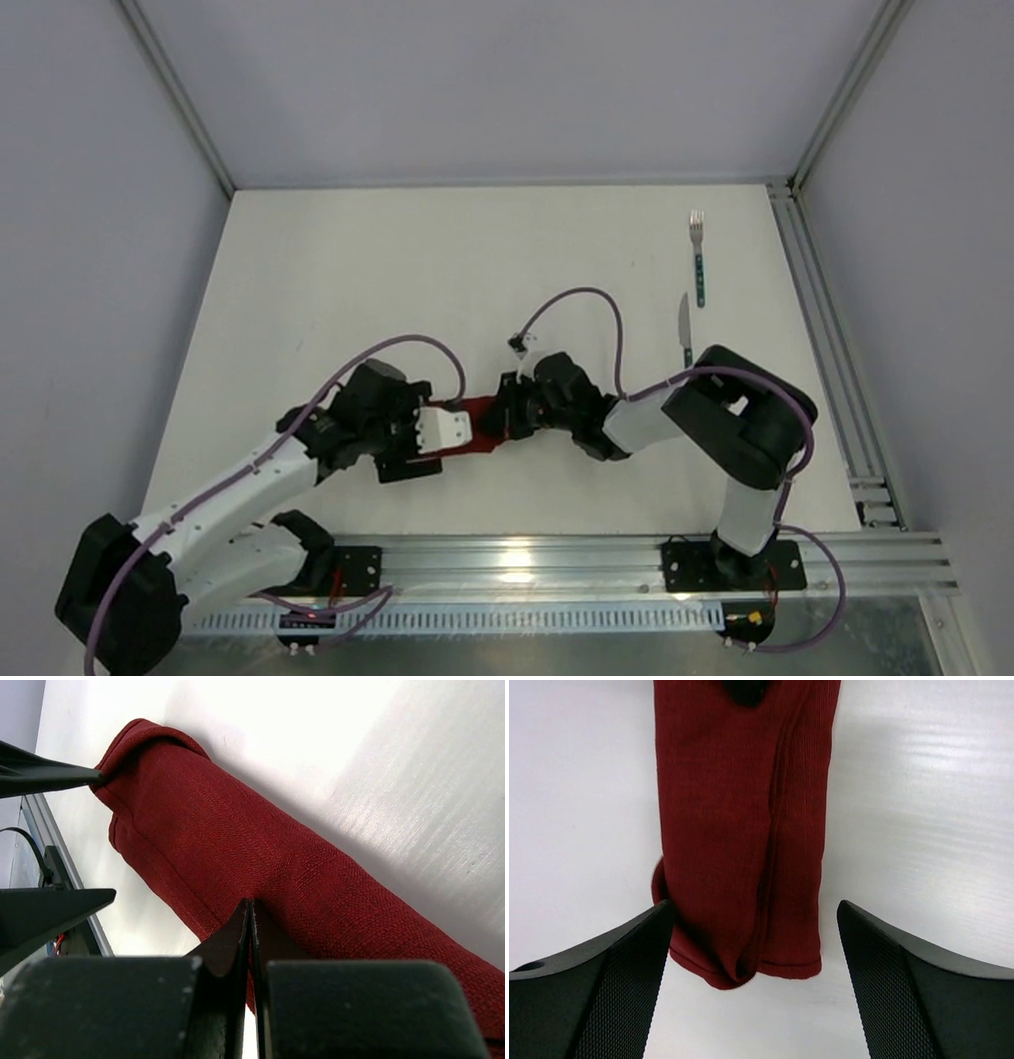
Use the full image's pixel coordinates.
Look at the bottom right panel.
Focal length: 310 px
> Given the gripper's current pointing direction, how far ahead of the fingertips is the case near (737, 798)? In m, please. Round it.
0.05
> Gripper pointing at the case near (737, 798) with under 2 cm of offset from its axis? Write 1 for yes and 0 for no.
0
